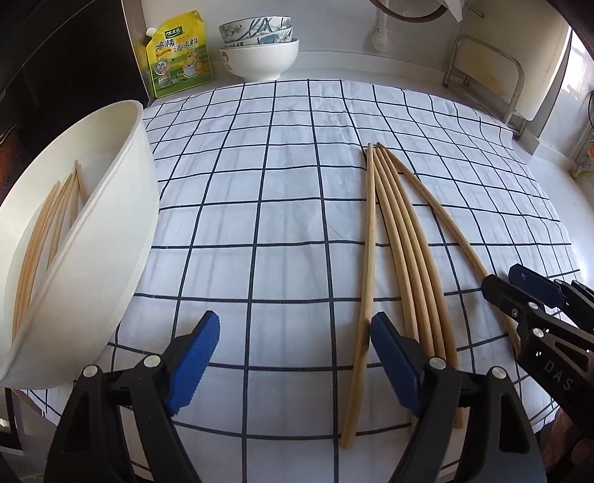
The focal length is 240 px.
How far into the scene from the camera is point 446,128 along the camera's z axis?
0.260 m

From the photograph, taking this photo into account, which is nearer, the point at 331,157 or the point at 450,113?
the point at 331,157

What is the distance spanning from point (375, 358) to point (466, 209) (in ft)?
0.516

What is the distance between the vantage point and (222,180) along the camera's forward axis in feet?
0.624

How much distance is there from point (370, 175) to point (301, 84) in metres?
0.202

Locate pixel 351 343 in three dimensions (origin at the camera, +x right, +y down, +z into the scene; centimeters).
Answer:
(3.0, 5.5, 11.7)

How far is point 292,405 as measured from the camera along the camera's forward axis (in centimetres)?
9.9

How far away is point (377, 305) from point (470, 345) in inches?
2.88

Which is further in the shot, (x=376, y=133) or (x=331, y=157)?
(x=376, y=133)

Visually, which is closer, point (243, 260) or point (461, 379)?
point (461, 379)

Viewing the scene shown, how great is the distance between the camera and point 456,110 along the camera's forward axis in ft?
0.870

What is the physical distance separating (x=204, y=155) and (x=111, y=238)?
14.7 centimetres

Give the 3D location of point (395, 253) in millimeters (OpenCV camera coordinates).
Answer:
(64, 8, 145)

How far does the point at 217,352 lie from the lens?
0.115 metres

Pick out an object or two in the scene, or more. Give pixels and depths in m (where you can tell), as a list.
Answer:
- white tub [115, 241]: 0.096 m
- yellow-green seasoning pouch [178, 52]
- dark grid [257, 187]: 0.184 m

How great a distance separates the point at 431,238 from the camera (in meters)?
0.156

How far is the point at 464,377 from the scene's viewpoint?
60 millimetres

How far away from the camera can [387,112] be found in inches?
10.42
